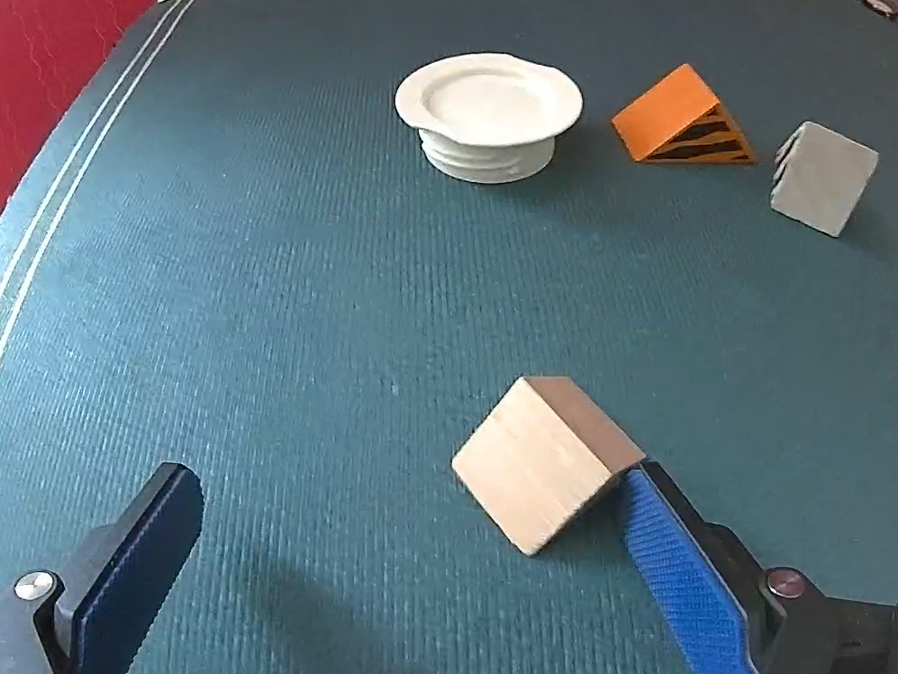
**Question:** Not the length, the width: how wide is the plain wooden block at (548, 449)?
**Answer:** Approx. 34 millimetres.

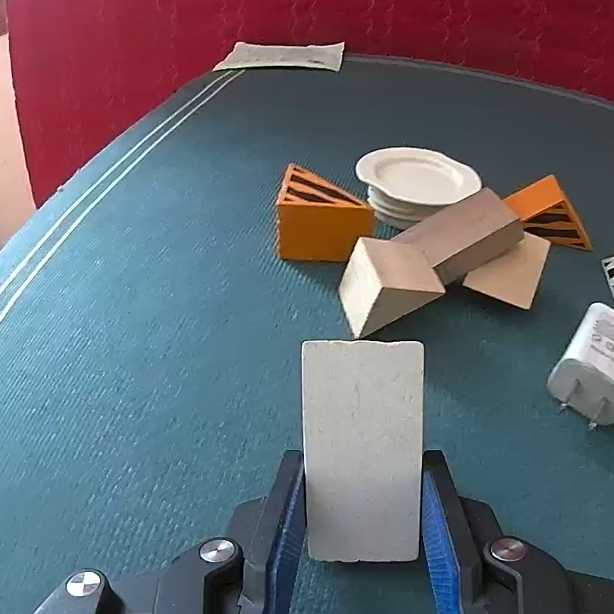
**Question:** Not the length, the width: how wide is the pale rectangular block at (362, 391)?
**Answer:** Approx. 29 millimetres.

